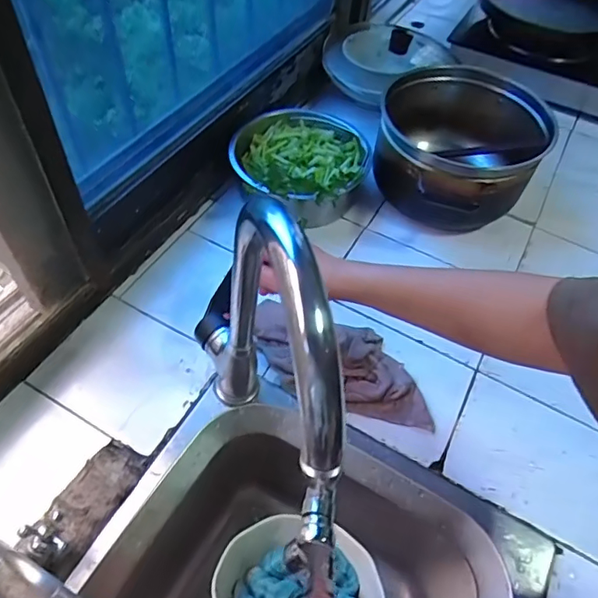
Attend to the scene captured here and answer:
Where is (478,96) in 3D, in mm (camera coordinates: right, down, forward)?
(273, -308, 767)

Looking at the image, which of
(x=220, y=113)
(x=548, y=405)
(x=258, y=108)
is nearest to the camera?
(x=548, y=405)

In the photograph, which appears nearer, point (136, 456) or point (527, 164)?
point (136, 456)

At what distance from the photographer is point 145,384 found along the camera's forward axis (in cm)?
58.2

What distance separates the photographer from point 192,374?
1.945 feet

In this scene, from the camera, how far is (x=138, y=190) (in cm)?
62.0

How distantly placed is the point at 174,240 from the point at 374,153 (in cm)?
31.9

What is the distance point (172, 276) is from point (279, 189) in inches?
7.27

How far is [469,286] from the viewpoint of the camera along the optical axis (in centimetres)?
42.8

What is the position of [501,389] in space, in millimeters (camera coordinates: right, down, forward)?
(247, 111, 616)

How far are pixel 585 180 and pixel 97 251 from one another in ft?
2.438

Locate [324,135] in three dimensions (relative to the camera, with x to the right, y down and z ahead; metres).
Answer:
(0.038, -0.256, 0.779)

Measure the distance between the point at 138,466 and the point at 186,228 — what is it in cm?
34.4

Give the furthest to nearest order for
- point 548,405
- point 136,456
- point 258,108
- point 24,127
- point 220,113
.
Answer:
point 258,108 → point 220,113 → point 548,405 → point 136,456 → point 24,127

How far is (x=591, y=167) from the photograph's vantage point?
822mm

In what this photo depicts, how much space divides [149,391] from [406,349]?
31.8cm

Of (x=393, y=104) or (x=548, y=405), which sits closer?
(x=548, y=405)

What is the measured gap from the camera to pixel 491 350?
429 mm

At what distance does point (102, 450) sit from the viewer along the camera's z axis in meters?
0.528

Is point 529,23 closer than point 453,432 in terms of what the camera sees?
No

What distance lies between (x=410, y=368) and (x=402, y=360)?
0.013 metres

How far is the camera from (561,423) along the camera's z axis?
1.929ft

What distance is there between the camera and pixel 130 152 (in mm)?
665
